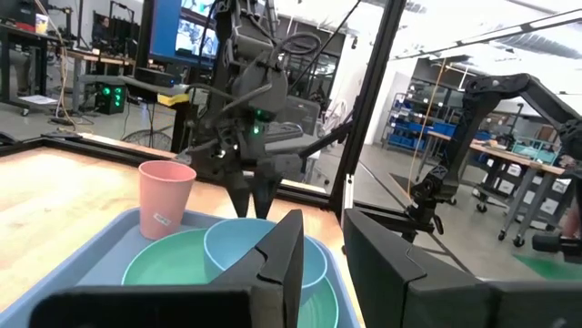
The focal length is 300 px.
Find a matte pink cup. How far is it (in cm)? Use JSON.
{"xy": [165, 198], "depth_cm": 42.5}
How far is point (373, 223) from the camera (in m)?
0.09
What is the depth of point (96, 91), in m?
4.98
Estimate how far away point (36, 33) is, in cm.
403.2
